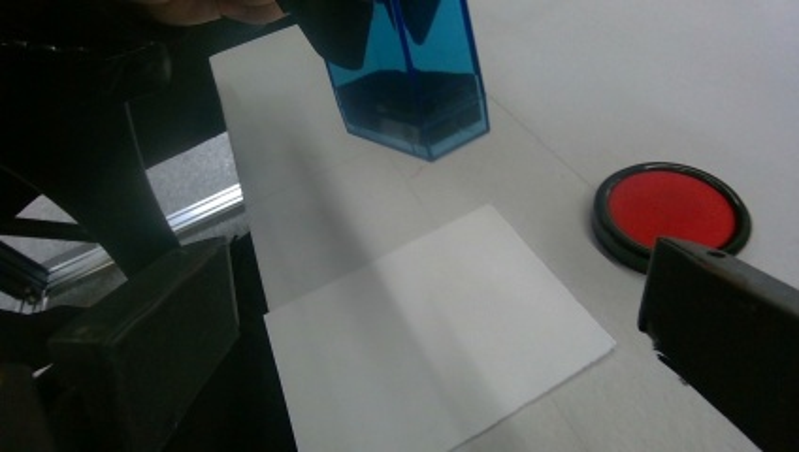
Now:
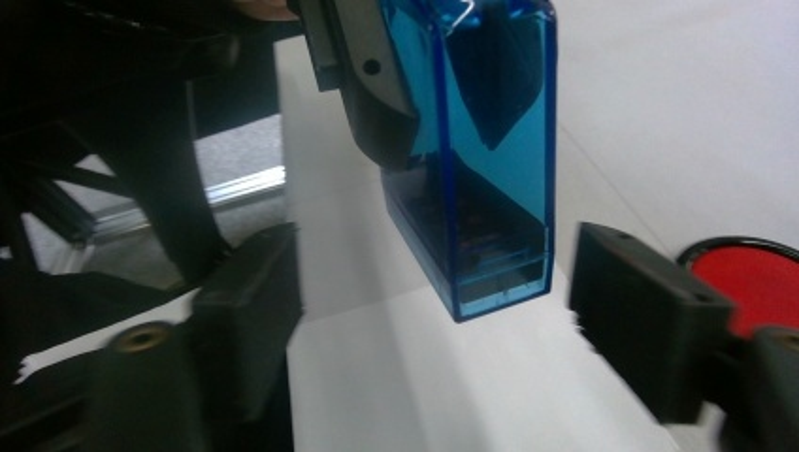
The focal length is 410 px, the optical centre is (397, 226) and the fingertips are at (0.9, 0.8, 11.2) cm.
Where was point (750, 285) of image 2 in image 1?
[656, 201]
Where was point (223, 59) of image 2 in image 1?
[158, 75]
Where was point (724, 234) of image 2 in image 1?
[633, 164]
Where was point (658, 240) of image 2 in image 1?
[582, 179]
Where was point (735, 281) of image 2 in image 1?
[644, 200]
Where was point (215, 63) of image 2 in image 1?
[150, 79]
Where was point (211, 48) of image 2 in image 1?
[146, 65]
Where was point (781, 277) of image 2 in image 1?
[679, 193]
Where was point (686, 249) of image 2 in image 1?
[604, 182]
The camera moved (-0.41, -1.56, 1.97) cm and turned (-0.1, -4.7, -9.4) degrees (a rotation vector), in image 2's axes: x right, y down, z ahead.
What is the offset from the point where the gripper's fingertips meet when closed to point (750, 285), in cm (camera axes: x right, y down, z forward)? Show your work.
In image 1: (656, 201)
Lens distortion: small
Corrected for the turn = (656, 201) rotated by (0.1, 4.7, 9.4) degrees = (706, 247)
Shift in x = 706 − 750 = -44 px
Pixels from centre = 706 − 397 = 309 px
Depth = (focal length × move right − pixels from centre × move ahead) / shift = (410 × (-0.41) − 309 × 1.97) / (-44) = (-168.1 − 608.73) / (-44) = -776.83 / (-44) = 17.7 cm
Right of the camera ≈ 15.4 cm
Down from the camera ≈ 2.6 cm
From the fingertips = (right, down, depth) − fingertips = (15.4, 2.6, 17.7) − (0.9, 0.8, 11.2) = (14.5, 1.8, 6.5) cm
Is that point where the fingertips would close? no
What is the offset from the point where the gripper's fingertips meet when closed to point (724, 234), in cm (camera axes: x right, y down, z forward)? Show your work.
In image 1: (633, 164)
Lens distortion: small
Corrected for the turn = (633, 164) rotated by (0.1, 4.7, 9.4) degrees = (688, 204)
Shift in x = 688 − 724 = -36 px
Pixels from centre = 688 − 397 = 291 px
Depth = (focal length × move right − pixels from centre × move ahead) / shift = (410 × (-0.41) − 291 × 1.97) / (-36) = (-168.1 − 573.27) / (-36) = -741.37 / (-36) = 20.6 cm
Right of the camera ≈ 16.6 cm
Down from the camera ≈ 0.4 cm
From the fingertips = (right, down, depth) − fingertips = (16.6, 0.4, 20.6) − (0.9, 0.8, 11.2) = (15.7, -0.4, 9.4) cm
Is that point where the fingertips would close? no
